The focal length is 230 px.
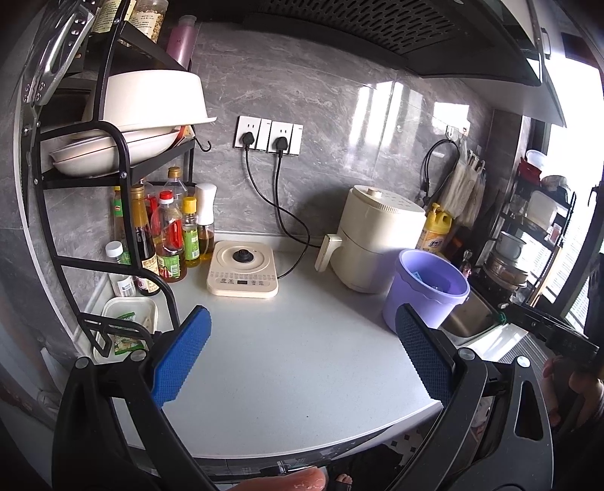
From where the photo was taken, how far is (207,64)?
43.0 cm

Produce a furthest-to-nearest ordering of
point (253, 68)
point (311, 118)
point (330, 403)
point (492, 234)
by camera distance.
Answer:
1. point (492, 234)
2. point (311, 118)
3. point (253, 68)
4. point (330, 403)

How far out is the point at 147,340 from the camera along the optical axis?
0.787 feet

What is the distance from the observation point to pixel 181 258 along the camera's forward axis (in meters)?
0.51

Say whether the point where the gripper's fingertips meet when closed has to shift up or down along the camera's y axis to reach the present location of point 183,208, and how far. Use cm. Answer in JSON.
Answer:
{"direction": "up", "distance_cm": 11.5}

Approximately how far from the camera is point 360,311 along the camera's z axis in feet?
1.83

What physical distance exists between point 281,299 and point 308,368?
19.6 cm

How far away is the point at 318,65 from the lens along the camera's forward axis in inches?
19.67

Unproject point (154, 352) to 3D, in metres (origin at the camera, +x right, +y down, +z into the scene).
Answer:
(-0.055, 0.041, 0.067)

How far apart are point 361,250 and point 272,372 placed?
357mm

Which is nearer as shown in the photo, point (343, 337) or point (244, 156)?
point (343, 337)

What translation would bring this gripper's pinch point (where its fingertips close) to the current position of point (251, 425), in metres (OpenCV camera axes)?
(-0.075, 0.244, 0.136)

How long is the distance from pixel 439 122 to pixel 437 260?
1.712 feet

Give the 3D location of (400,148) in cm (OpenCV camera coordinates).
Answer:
(33.1, -31.1, 68.3)

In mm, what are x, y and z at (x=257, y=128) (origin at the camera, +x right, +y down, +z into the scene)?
(-114, -298, 550)

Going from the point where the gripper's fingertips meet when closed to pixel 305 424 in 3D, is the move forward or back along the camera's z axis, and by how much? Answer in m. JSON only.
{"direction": "forward", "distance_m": 0.153}

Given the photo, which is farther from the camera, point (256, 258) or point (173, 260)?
point (256, 258)

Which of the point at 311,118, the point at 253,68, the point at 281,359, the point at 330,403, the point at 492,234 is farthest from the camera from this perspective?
the point at 492,234

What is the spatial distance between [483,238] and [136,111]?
45.00 inches

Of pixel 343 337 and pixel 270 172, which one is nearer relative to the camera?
pixel 343 337

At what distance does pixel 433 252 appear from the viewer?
84.9cm

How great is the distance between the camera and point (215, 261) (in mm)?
577

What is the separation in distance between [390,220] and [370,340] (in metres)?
0.28

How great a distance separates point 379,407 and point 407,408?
0.06 metres

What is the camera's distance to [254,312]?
490 millimetres

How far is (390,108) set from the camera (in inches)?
23.81

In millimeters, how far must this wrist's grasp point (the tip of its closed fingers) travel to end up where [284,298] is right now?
437
